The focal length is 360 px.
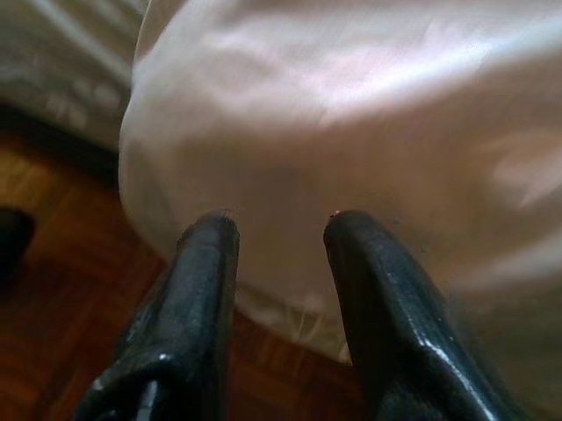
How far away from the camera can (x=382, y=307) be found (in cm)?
6.4

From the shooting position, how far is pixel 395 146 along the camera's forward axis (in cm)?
11.1

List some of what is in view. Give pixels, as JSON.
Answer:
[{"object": "wooden floor", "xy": [69, 289]}]

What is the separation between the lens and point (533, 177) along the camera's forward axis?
10.2 cm

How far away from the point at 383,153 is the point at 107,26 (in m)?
0.186

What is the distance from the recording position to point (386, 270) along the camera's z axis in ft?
0.217

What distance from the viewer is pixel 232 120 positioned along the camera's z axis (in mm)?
129

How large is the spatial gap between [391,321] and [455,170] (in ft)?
0.227

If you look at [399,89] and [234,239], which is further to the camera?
[399,89]

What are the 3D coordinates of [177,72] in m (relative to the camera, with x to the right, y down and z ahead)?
(-0.042, -0.055, 0.144)

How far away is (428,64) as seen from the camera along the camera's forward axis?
4.06 inches

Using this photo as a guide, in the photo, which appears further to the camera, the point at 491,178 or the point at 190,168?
the point at 190,168

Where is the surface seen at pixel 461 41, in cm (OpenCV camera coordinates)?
(5.2, -4.7, 10.1)

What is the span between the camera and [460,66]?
9.8cm

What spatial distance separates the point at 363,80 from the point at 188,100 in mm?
69

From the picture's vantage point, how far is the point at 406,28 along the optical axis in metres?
0.109
